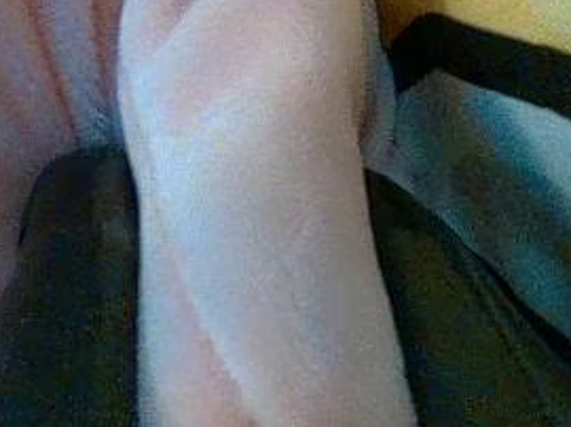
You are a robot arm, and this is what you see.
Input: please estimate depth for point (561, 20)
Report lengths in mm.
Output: 85 mm
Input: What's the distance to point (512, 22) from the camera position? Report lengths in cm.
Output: 9.0 cm
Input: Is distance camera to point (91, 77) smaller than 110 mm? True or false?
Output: True
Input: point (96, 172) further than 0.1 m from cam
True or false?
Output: False
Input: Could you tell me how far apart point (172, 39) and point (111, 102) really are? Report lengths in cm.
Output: 1.2 cm
